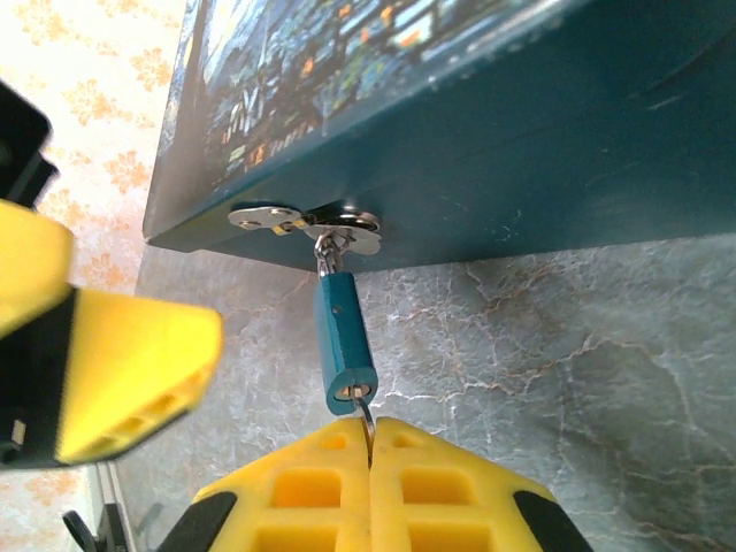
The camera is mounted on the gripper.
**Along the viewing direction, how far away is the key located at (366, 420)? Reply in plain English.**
Looking through the camera, the key located at (366, 420) is about 3.5 inches away.

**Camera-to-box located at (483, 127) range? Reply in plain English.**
The camera sees the box located at (483, 127) at a depth of 2.1 inches.

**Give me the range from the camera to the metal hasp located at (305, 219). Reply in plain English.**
Along the camera's viewing axis, the metal hasp located at (305, 219) is 3.7 inches out.

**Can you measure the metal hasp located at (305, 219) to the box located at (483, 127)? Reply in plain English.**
Going straight from the metal hasp located at (305, 219) to the box located at (483, 127) covers 2.0 inches.

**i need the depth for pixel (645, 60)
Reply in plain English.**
Pixel (645, 60) lies at roughly 1.6 inches from the camera.

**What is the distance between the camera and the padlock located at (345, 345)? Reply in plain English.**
The estimated depth of the padlock located at (345, 345) from the camera is 3.6 inches.

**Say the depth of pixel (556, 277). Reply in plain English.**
The z-distance from the camera to pixel (556, 277) is 4.4 inches.

